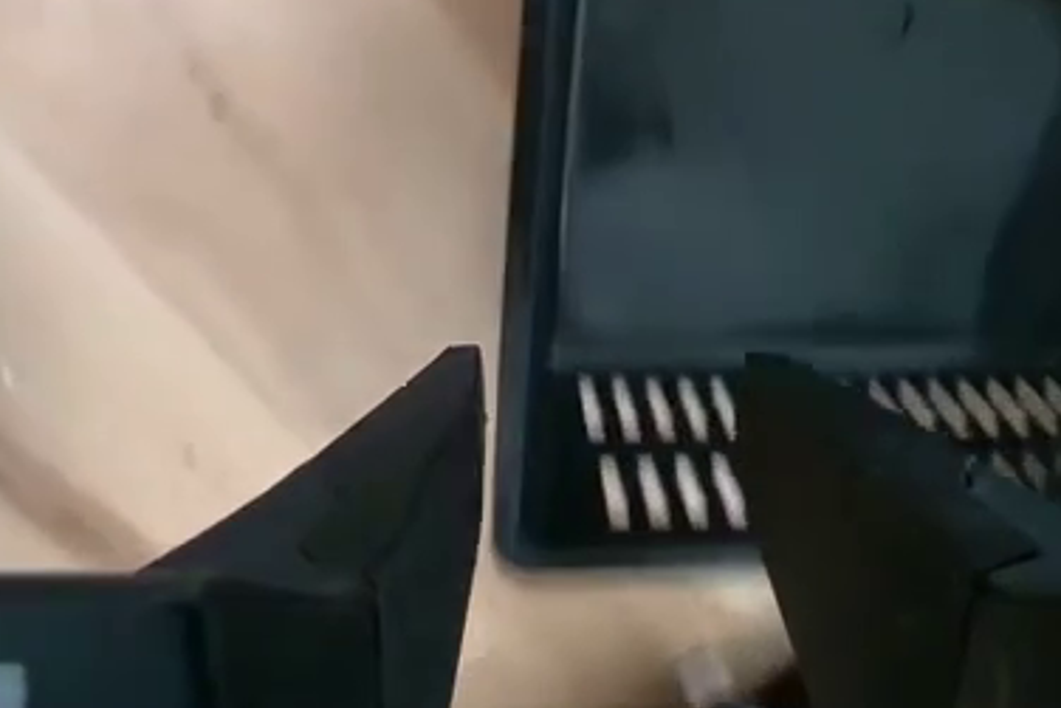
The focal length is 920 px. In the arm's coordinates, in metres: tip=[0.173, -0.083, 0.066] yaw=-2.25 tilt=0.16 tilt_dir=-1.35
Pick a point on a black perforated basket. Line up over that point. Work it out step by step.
Black perforated basket: at (912, 193)
Spot straight below the gripper: (548, 217)
Gap right in the picture ≈ 0.083 m
Gap up in the picture ≈ 0.002 m
Picture right, in the arm's axes = (cos(yaw), sin(yaw)) = (cos(-2.25), sin(-2.25)) = (-0.628, -0.778)
Picture up, in the arm's axes = (-sin(yaw), cos(yaw)) = (0.778, -0.628)
Move = gap right · picture right + gap up · picture up = 0.083 · (-0.628, -0.778) + 0.002 · (0.778, -0.628) = (-0.051, -0.066) m
Target = tip + move = (0.173, -0.083) + (-0.051, -0.066) = (0.122, -0.149) m
Length of the move = √((-0.051)² + (-0.066)²) = 0.083 m
Lined up to begin with (within 0.02 m)? 0.083 ≥ 0.02, so no
